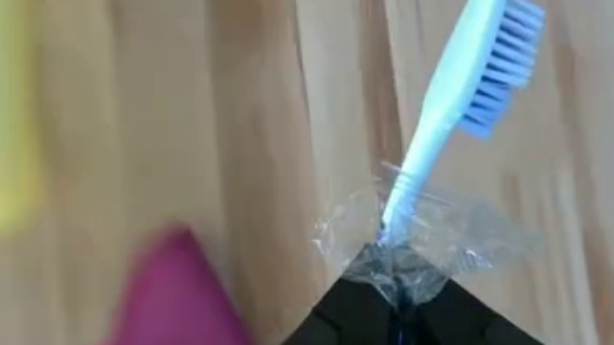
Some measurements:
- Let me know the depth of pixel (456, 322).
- Maybe 7.1 centimetres.
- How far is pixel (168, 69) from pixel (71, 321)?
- My estimate is 12.0 centimetres.
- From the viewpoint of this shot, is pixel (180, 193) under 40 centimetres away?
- Yes
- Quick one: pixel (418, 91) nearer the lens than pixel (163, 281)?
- No
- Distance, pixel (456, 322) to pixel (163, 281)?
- The distance is about 18.0 centimetres.
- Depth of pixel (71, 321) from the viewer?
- I'd estimate 23.4 centimetres.
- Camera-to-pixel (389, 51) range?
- Around 26.7 centimetres.
